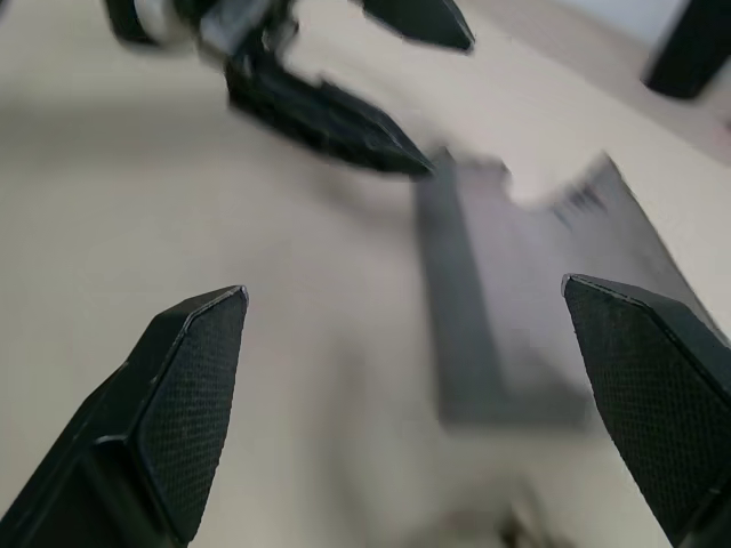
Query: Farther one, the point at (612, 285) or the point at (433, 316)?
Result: point at (433, 316)
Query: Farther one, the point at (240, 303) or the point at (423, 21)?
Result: point at (423, 21)
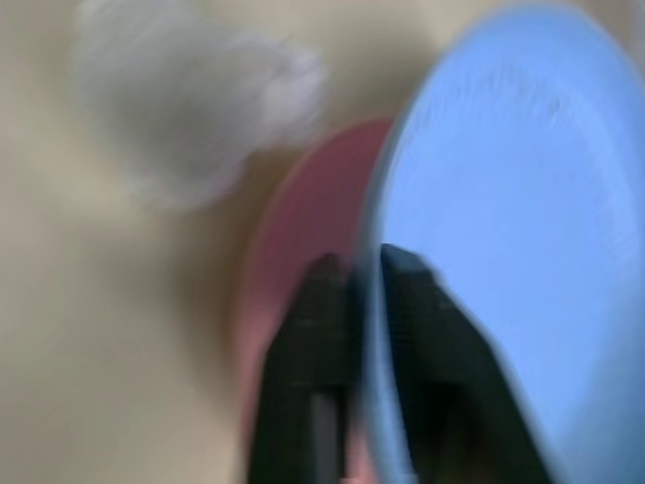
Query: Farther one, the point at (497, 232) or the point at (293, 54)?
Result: point at (293, 54)
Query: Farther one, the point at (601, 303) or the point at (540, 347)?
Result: point at (601, 303)
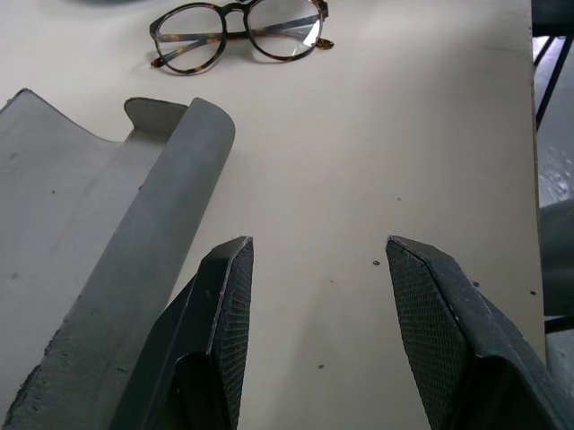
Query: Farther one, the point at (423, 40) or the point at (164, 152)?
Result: point at (423, 40)
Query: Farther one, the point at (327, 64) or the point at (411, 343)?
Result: point at (327, 64)
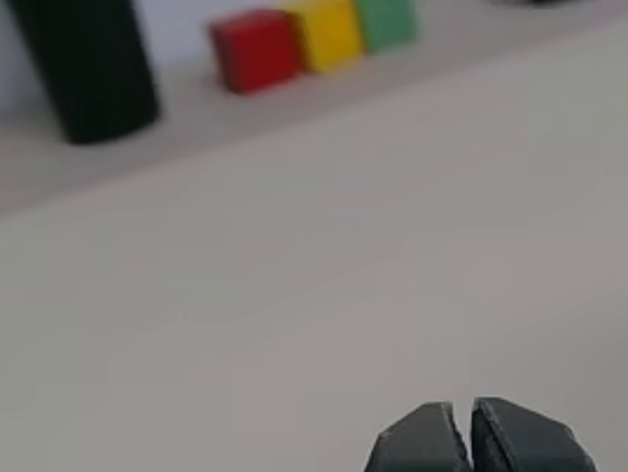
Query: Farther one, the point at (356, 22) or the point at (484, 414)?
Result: point at (356, 22)
